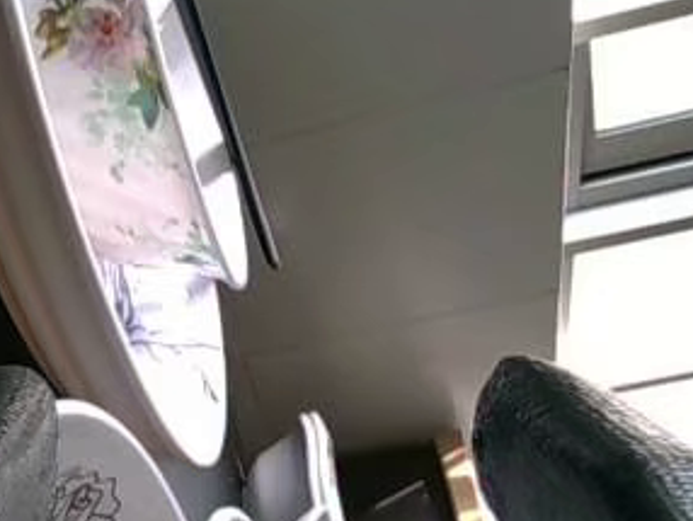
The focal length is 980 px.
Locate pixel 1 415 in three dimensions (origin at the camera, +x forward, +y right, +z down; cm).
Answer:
(8.8, -3.2, 1.5)

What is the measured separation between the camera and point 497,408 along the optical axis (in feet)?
0.330

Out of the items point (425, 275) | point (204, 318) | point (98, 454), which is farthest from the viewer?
point (425, 275)

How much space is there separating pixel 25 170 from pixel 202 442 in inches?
5.12

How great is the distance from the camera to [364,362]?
0.852 m

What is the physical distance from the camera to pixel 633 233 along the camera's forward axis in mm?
896

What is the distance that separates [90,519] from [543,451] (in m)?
0.167

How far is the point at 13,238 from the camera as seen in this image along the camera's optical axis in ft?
0.735

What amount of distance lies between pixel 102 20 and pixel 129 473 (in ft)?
0.375

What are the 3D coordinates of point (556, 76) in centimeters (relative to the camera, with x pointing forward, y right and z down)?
(68.7, 13.4, -11.9)

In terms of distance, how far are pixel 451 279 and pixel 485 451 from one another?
2.349 feet

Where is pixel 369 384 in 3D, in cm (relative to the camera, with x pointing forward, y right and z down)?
(87.2, 1.9, 10.9)

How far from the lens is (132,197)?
0.881 ft

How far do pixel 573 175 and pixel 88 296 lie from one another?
2.228ft

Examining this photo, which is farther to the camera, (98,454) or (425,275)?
(425,275)

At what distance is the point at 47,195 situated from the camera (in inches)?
8.45

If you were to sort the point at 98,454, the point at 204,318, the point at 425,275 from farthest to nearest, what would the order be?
the point at 425,275 → the point at 204,318 → the point at 98,454

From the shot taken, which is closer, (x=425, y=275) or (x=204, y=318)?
(x=204, y=318)

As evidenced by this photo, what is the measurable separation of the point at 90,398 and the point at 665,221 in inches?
28.63

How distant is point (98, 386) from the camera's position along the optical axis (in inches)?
9.78

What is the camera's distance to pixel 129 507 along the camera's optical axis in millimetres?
233

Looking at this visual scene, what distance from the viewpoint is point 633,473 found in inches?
2.97
